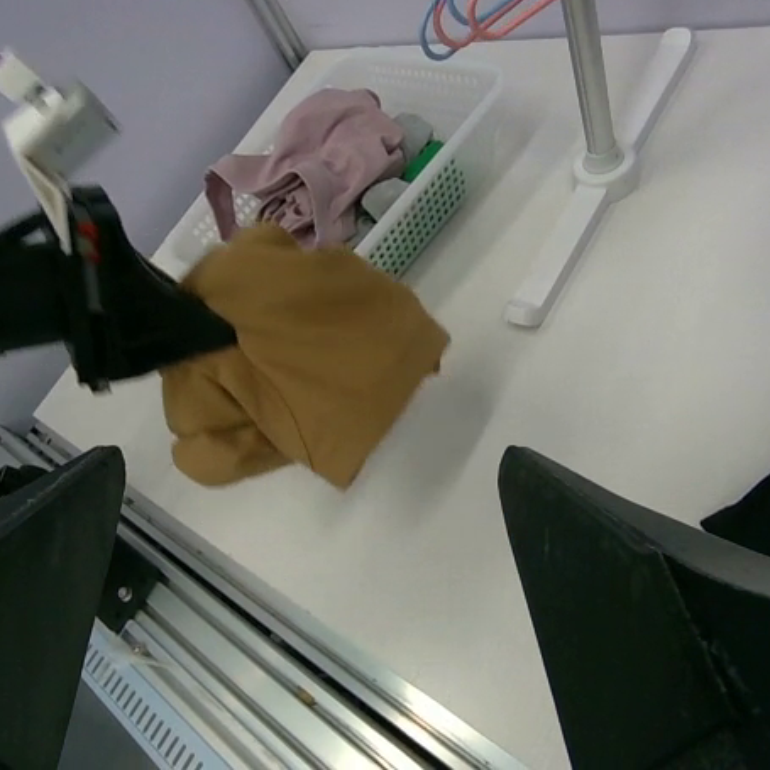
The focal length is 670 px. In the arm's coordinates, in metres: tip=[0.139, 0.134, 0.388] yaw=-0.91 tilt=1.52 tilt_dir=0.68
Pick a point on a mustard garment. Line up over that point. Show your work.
Mustard garment: at (335, 347)
Where the gripper would land: (592, 718)
Offset right in the image ≈ -0.076 m
Offset up in the image ≈ 0.187 m
Image right, in the arm's axes = (cos(yaw), sin(yaw)) = (cos(-0.91), sin(-0.91)) = (0.614, -0.790)
Image up, in the arm's axes = (-sin(yaw), cos(yaw)) = (0.790, 0.614)
Move = offset right × image right + offset up × image up = -0.076 × (0.614, -0.790) + 0.187 × (0.790, 0.614) = (0.101, 0.175) m
Goal = tip + move = (0.139, 0.134) + (0.101, 0.175) = (0.240, 0.309) m
Length of the move = √(0.101² + 0.175²) = 0.202 m
Lined up to begin with (within 0.02 m)? 0.202 ≥ 0.02, so no
